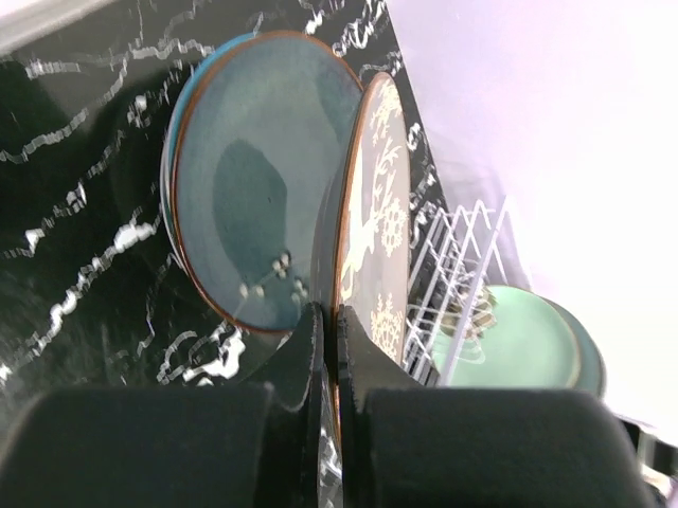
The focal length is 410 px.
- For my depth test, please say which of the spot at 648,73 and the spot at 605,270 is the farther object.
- the spot at 605,270
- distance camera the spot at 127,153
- 257 millimetres
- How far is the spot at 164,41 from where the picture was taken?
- 272 millimetres
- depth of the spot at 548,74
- 457 millimetres
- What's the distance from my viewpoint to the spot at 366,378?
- 80 millimetres
